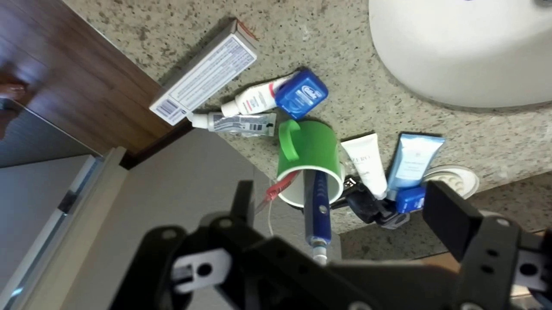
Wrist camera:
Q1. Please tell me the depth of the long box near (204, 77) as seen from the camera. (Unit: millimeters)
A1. That's 321 mm.

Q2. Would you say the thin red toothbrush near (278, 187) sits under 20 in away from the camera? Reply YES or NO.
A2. YES.

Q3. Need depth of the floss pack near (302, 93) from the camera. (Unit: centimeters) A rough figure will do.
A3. Roughly 34 cm.

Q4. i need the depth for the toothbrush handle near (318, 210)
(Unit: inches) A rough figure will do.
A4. About 12 in from the camera.

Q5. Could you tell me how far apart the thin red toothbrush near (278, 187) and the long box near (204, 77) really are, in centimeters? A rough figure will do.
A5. That's roughly 14 cm.

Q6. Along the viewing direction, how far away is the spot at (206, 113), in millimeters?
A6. Around 394 mm.

